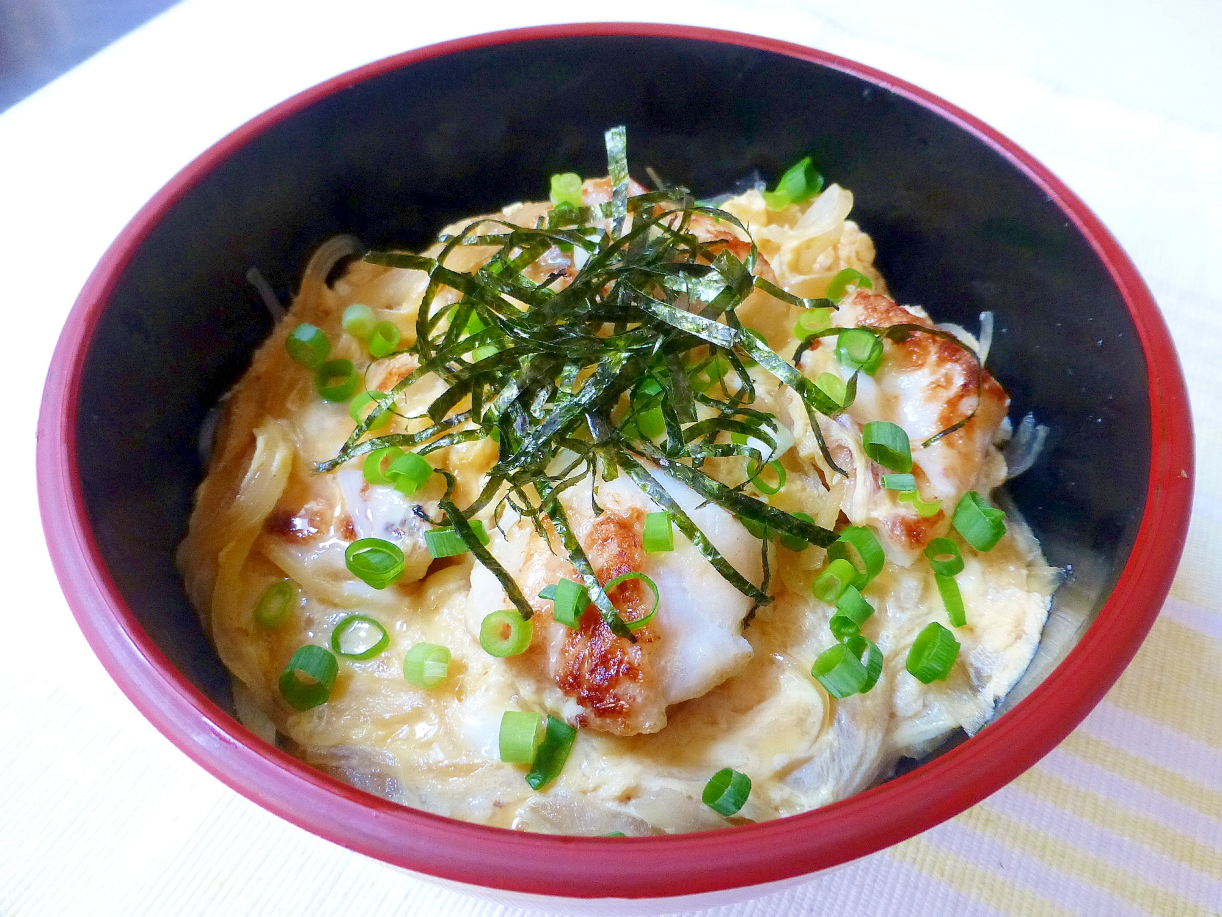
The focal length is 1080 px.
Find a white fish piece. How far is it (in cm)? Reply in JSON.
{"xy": [661, 644], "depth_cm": 13.8}
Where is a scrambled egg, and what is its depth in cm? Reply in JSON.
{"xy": [699, 614], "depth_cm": 14.1}
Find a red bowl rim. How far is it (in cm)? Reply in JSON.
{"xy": [619, 853], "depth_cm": 11.5}
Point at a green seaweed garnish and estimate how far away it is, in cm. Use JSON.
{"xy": [599, 371], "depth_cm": 15.3}
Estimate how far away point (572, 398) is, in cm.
15.2
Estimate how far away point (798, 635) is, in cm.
15.2
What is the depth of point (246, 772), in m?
0.121
